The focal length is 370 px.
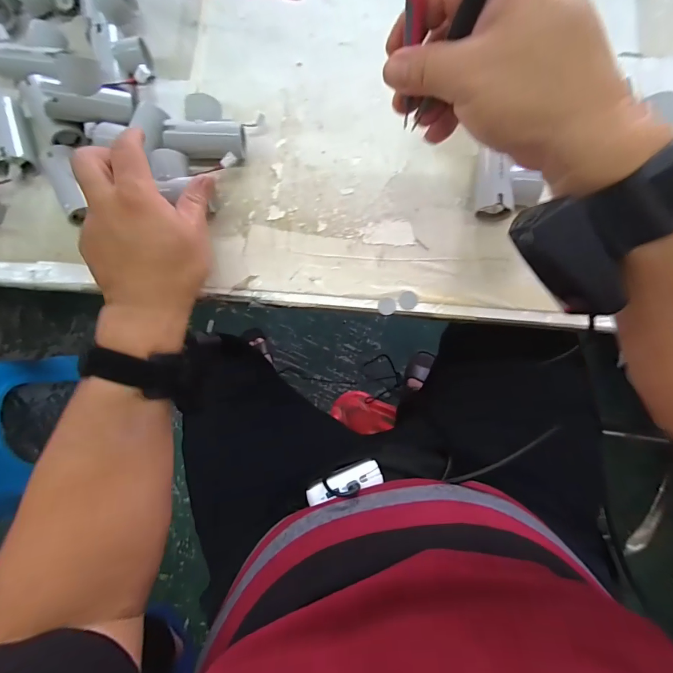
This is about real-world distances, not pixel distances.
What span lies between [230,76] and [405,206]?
24.1 cm

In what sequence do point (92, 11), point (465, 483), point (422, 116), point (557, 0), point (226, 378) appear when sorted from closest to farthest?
point (557, 0) → point (422, 116) → point (465, 483) → point (92, 11) → point (226, 378)

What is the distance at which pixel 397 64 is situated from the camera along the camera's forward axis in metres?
0.214

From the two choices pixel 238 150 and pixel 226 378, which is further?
pixel 226 378

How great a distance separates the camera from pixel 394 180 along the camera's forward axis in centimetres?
36.8

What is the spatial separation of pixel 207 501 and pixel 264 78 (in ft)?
1.737

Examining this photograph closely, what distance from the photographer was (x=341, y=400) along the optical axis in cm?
100.9

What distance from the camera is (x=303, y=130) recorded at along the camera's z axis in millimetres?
380

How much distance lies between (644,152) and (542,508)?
0.356m

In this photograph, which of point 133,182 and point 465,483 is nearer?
point 133,182

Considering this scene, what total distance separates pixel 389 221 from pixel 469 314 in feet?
0.392

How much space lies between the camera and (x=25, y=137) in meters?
0.375

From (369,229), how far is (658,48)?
1.214ft

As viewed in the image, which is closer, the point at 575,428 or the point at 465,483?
the point at 465,483

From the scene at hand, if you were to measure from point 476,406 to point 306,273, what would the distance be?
0.977 ft

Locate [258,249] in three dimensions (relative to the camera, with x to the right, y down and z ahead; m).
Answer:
(-0.077, -0.088, 0.366)

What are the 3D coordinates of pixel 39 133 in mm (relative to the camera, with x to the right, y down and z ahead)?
(-320, -219, 391)

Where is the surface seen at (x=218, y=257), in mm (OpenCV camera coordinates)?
(-116, -79, 363)

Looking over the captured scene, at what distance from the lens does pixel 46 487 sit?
0.831 feet

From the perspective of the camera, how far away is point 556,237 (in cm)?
18.6

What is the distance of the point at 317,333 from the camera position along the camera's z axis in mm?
1114

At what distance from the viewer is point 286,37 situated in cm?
39.1

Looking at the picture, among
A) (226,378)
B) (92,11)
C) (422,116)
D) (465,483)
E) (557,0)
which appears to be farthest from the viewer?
(226,378)
